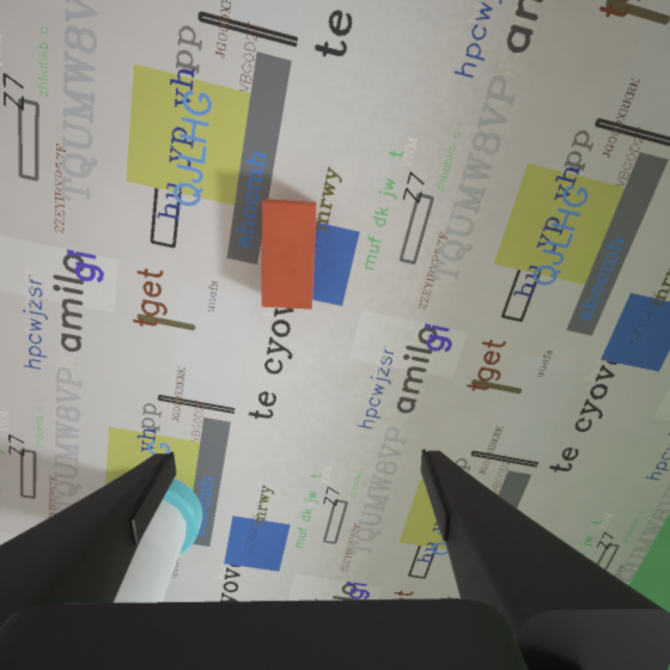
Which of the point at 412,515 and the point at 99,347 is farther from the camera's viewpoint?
the point at 412,515

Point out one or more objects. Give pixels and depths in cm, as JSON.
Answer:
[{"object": "block", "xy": [287, 253], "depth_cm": 32.8}]

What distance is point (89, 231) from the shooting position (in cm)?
35.0

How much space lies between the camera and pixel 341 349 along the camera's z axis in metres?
0.391

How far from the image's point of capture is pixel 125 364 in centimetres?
38.8

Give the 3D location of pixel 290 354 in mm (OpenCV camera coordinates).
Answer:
(-39, 17, 391)

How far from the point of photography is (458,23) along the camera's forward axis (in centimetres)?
31.2

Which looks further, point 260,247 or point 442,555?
point 442,555

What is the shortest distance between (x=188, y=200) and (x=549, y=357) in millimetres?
331

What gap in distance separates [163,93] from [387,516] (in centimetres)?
41.6

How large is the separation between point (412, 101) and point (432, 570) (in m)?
0.448

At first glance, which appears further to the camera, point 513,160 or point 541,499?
point 541,499

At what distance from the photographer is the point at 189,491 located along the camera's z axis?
1.411ft

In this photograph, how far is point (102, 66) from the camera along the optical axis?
31.4cm

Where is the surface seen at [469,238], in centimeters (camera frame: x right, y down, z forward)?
(10.8, -7.7, 36.2)

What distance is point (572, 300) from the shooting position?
0.383 m

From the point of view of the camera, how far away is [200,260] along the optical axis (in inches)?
14.20

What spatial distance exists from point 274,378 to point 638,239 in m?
0.324
